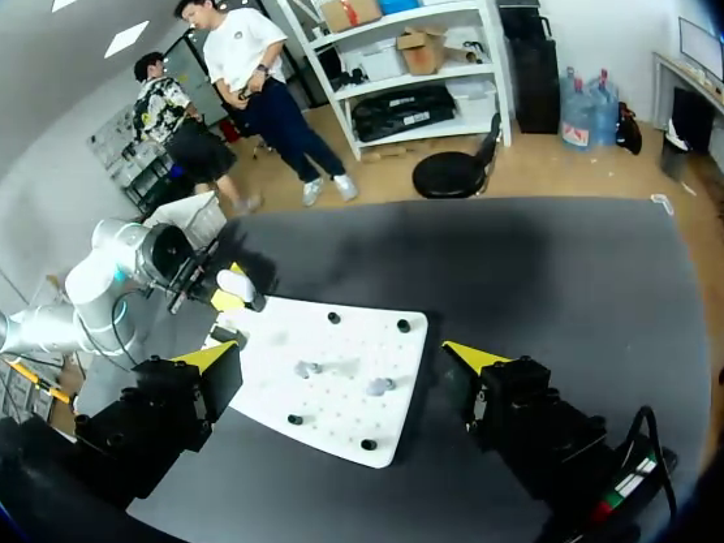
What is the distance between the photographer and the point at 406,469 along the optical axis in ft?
0.64

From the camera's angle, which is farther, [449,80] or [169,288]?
[449,80]

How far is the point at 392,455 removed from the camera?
0.20 metres

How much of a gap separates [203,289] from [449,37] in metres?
2.14

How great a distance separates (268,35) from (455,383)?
160.6 cm

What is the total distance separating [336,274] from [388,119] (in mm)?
1781

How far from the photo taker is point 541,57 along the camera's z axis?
104.8 centimetres

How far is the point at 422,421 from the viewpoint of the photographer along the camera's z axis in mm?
218

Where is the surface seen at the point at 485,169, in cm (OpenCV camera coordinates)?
(50.4, -40.2, 98.6)

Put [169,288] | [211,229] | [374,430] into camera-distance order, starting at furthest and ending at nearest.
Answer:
[211,229] → [169,288] → [374,430]

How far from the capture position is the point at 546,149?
1.40m

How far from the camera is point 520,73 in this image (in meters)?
1.22

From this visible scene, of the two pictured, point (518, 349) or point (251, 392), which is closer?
point (518, 349)

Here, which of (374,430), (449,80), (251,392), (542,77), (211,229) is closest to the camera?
(374,430)

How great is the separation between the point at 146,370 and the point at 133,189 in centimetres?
439.4

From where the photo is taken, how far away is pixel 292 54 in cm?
281.8

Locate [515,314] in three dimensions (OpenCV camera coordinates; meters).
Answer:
(0.154, 0.045, 0.245)

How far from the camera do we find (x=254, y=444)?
0.813 feet

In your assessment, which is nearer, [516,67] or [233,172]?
[516,67]

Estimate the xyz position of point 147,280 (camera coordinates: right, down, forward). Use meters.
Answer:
(-0.318, 0.020, 0.321)

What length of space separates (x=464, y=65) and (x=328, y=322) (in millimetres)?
1733

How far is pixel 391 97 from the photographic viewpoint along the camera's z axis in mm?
1774

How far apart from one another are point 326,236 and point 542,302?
0.31 meters
